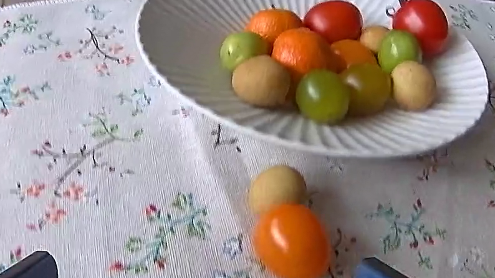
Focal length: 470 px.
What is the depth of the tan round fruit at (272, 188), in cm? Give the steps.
Physical size ≈ 2.7 cm
Opposite edges: (248, 196), (304, 179)
Size in the image = √((304 − 248)² + (196 − 179)²) = 59 px
Distance from the camera = focal length × physical size ÷ size in the image = 470 × 2.7 ÷ 59 = 21.5 cm
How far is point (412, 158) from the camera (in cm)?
24.3
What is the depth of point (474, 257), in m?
0.200
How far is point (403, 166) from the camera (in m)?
0.239
